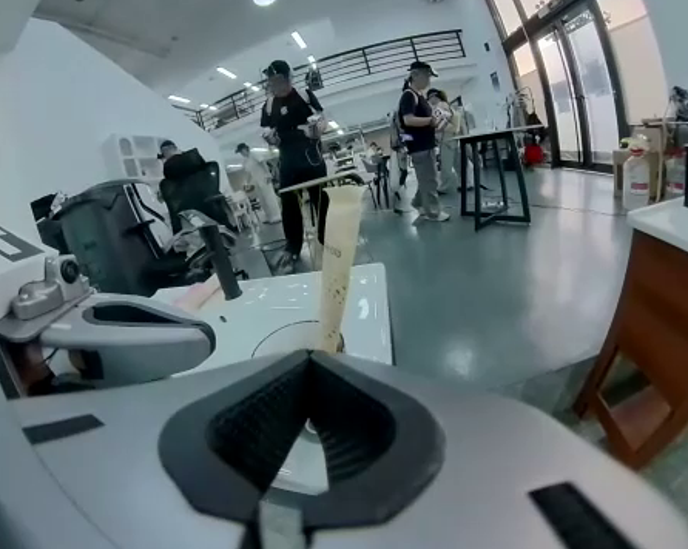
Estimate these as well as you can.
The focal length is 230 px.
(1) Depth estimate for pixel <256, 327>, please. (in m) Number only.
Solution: 0.404
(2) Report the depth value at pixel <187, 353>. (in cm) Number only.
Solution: 12.3
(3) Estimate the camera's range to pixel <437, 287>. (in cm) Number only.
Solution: 129.0
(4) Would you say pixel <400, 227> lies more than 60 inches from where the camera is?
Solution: Yes.
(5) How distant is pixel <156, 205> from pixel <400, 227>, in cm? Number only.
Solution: 220.2
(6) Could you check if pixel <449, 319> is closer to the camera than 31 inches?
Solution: No.
